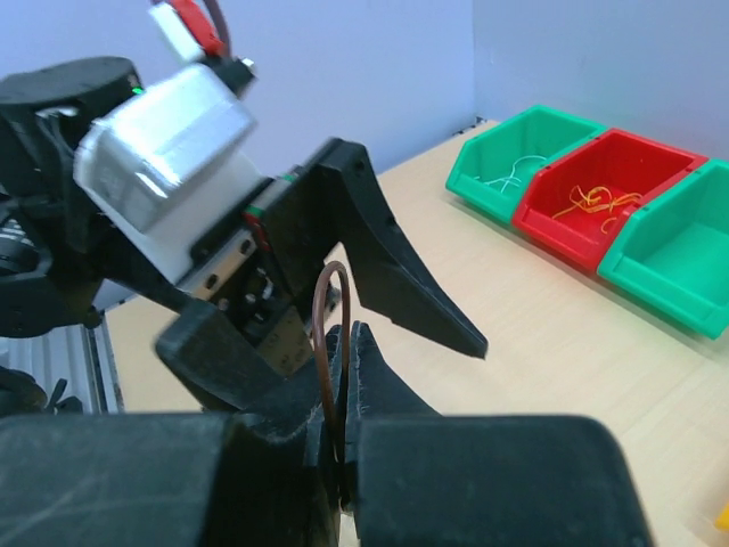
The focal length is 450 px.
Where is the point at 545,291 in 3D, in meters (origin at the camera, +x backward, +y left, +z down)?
(-0.497, -0.197, 0.016)

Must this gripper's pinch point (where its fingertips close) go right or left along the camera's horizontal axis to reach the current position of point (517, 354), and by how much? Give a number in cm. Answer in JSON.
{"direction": "right", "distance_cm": 15.4}

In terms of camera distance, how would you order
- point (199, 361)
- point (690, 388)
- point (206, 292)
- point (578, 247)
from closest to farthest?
1. point (199, 361)
2. point (206, 292)
3. point (690, 388)
4. point (578, 247)

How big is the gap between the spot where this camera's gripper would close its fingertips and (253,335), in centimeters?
6.6

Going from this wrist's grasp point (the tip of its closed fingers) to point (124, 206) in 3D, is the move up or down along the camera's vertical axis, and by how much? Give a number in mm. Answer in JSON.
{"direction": "up", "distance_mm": 40}

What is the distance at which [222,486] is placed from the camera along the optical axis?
0.105 ft

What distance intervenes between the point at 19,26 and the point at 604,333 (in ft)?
2.215

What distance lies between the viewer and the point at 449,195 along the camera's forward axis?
0.662 m

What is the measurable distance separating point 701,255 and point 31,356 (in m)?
0.814

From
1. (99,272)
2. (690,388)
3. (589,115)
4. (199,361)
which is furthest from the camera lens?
(589,115)

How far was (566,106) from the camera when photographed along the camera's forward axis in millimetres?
671

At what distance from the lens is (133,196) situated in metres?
0.130

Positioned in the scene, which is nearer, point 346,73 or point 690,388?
point 690,388

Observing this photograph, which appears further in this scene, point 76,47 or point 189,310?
point 76,47

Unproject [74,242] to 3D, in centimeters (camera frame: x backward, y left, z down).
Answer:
(-21.8, 14.3, -1.7)

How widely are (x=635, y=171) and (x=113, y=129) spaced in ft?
1.979

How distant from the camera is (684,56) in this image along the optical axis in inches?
19.81

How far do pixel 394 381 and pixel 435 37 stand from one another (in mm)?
758

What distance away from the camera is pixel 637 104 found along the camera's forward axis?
22.73 inches

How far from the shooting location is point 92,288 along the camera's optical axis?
0.242 m

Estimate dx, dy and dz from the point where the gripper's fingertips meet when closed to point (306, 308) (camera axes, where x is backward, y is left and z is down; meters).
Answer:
(-0.074, 0.024, -0.004)

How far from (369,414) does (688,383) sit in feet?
1.410

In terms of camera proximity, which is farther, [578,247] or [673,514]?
[578,247]

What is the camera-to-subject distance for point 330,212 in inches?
8.38

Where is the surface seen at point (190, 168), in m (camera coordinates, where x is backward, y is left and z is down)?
(-0.124, 0.049, -0.030)

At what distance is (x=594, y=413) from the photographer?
0.388 m

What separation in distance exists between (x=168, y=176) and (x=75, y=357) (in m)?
0.553
